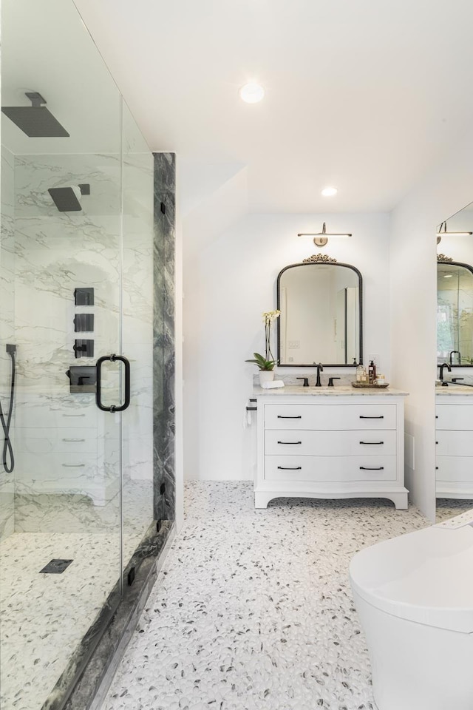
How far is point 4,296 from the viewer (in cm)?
119

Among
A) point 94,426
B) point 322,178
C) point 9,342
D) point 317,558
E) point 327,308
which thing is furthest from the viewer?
point 327,308

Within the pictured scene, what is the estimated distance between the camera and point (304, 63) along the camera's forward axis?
5.24 ft

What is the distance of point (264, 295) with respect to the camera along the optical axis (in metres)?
3.31

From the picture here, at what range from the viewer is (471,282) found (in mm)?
2188

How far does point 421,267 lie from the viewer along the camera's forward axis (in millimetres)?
2674

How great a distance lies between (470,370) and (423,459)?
2.63ft

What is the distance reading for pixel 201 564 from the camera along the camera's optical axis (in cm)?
204

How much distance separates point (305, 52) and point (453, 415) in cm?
210

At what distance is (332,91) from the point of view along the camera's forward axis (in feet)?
5.81

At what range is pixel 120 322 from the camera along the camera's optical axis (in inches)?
67.7

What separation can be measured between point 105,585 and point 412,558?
3.80 feet

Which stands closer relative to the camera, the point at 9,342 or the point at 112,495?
the point at 9,342

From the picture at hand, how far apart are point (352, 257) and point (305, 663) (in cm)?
288

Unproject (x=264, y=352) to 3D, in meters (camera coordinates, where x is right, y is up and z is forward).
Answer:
(0.24, 0.02, 3.31)

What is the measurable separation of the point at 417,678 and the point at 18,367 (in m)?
1.57

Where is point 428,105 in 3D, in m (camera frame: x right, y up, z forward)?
(0.95, 1.24, 1.87)

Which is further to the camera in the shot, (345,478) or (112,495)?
(345,478)

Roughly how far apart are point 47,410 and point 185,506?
1.73 meters

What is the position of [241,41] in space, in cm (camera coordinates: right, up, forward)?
(2, 123, 148)

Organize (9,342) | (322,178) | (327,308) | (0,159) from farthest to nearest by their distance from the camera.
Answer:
1. (327,308)
2. (322,178)
3. (9,342)
4. (0,159)

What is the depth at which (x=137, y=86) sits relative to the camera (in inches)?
69.5
